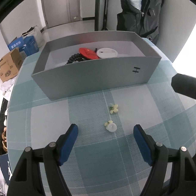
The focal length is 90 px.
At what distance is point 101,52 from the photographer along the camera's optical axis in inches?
6.58

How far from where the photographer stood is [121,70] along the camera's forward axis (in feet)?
0.38

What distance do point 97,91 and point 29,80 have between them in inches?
6.37

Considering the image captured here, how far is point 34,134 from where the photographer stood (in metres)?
0.11

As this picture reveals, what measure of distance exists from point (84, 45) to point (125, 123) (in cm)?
16.2

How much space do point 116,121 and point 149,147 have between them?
0.07 meters

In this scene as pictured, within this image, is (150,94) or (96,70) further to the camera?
(150,94)

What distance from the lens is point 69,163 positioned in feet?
0.31

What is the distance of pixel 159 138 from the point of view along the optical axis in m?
0.11

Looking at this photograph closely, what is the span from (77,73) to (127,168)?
0.449 ft

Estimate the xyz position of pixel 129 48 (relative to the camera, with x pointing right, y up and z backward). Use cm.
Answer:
(7.0, 11.6, -18.3)

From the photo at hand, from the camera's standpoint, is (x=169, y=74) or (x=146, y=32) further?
(x=146, y=32)

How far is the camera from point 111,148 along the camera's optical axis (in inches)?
4.19

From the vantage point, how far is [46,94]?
0.412 feet

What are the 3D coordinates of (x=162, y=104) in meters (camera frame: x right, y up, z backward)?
(0.114, -0.011, -0.135)

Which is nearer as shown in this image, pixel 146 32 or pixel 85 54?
pixel 85 54

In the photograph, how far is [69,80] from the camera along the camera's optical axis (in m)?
0.11

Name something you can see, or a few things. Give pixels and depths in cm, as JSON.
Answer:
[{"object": "checked tablecloth", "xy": [172, 114], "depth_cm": 12.4}, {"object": "grey box", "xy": [95, 78], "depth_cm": 12.2}, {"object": "small yellow flower", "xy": [110, 122], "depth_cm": 12.0}, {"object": "red badge", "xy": [88, 53], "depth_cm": 15.1}]
